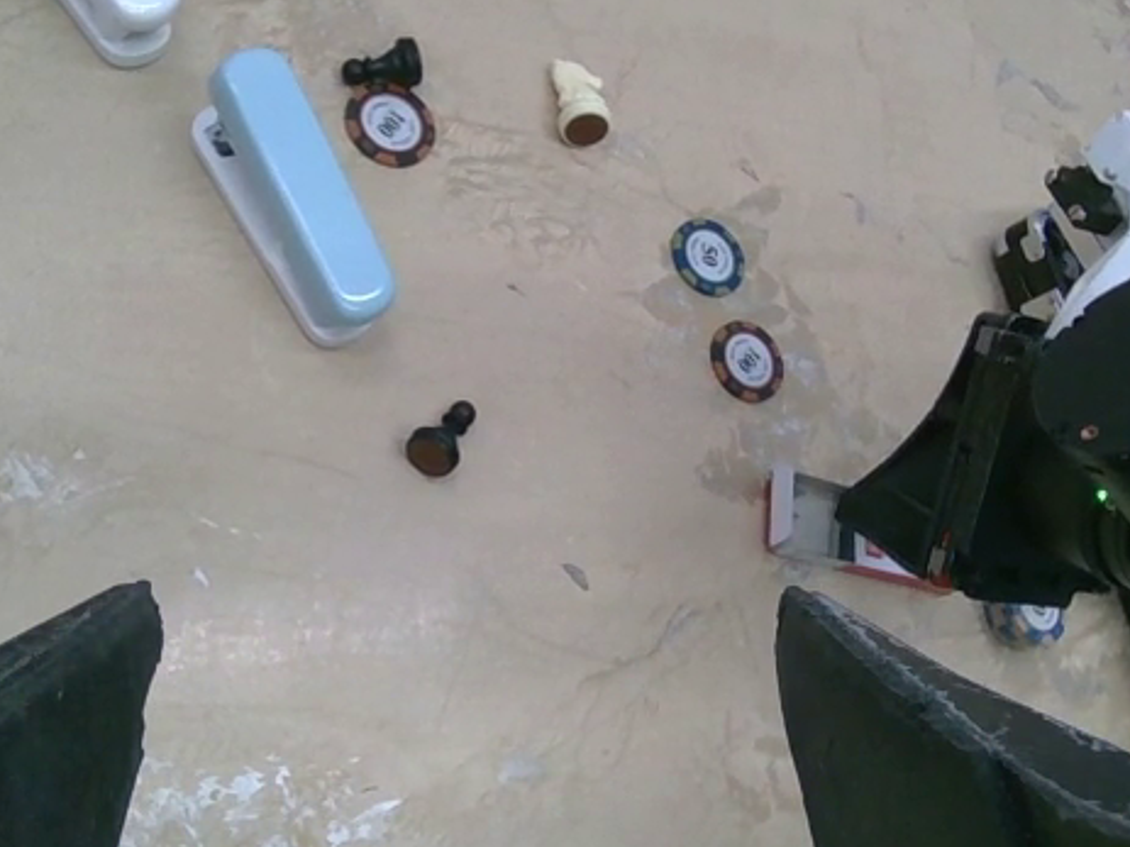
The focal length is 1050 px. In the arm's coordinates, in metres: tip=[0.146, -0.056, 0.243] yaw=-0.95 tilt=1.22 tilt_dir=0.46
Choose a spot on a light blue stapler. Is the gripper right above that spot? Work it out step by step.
Light blue stapler: pixel (259, 137)
Going straight down, the gripper lands at: (213, 721)
Gap right in the picture ~ -0.011 m, after correcting for the viewing angle (in raw pixels, the point is right of the landing spot)
Gap up in the picture ~ 0.192 m
Picture right, in the arm's axes = (cos(yaw), sin(yaw)) = (cos(-0.95), sin(-0.95)) = (0.582, -0.813)
Picture up, in the arm's axes = (-sin(yaw), cos(yaw)) = (0.813, 0.582)
Move = gap right * picture right + gap up * picture up = -0.011 * (0.582, -0.813) + 0.192 * (0.813, 0.582) = (0.150, 0.121) m
Target = tip + move = (0.146, -0.056) + (0.150, 0.121) = (0.296, 0.065) m
Distance to move = sqrt(0.150**2 + 0.121**2) = 0.193 m
Lined up (within 0.02 m)? 0.193 >= 0.02, so no
